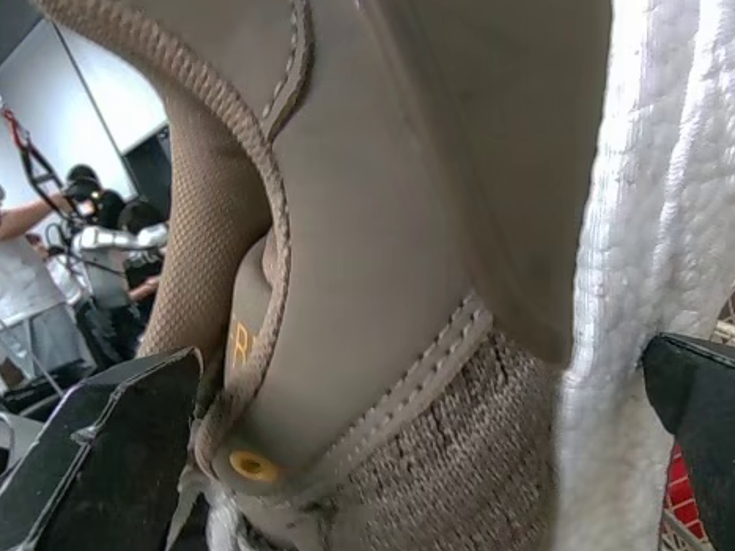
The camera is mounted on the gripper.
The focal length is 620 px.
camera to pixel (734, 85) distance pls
8.7 centimeters

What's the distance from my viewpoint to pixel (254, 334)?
9.4 centimeters

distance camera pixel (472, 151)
7.7 centimeters

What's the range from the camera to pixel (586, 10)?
8.0 centimeters

